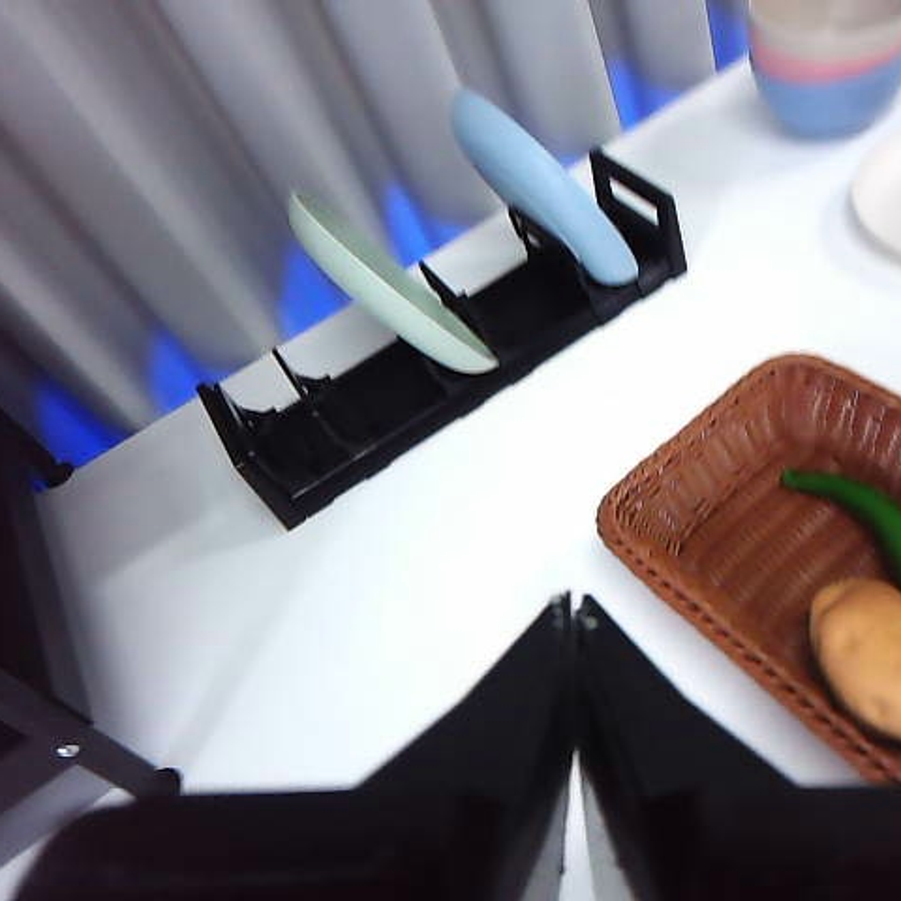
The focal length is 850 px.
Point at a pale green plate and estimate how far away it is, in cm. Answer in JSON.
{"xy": [393, 288], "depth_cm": 58.7}
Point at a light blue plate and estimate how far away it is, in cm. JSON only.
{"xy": [539, 183], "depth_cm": 60.6}
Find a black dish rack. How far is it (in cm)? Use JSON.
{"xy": [376, 406], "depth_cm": 71.1}
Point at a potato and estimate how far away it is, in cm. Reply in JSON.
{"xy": [886, 659], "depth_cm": 43.0}
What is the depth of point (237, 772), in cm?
55.0
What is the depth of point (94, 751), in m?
0.493
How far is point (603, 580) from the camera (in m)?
0.578
